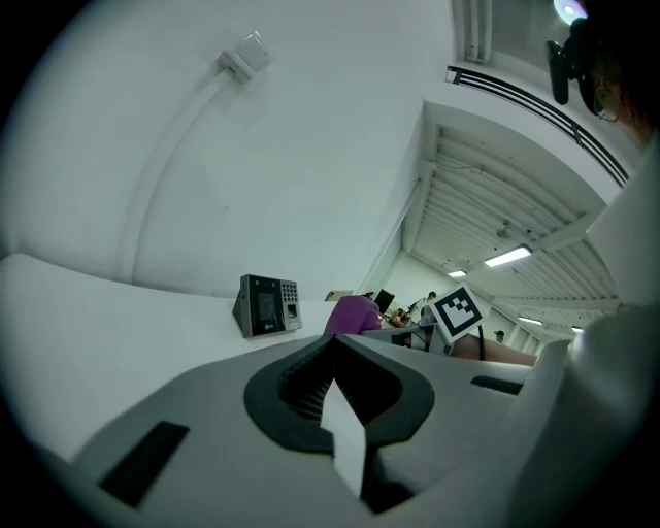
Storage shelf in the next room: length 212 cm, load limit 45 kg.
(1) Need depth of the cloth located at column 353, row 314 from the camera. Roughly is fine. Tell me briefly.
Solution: Roughly 27cm from the viewpoint.
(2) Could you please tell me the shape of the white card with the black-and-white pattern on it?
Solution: The patterned card is square.
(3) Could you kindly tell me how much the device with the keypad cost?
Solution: I'm sorry, but the photo doesn't show what the keypad device cost.
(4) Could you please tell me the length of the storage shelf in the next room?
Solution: 212 cm.
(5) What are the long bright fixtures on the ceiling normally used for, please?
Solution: Lighting the room.
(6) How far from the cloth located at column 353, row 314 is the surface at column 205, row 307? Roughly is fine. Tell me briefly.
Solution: Close to 32cm.
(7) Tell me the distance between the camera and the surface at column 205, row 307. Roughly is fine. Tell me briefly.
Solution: 28cm or so.
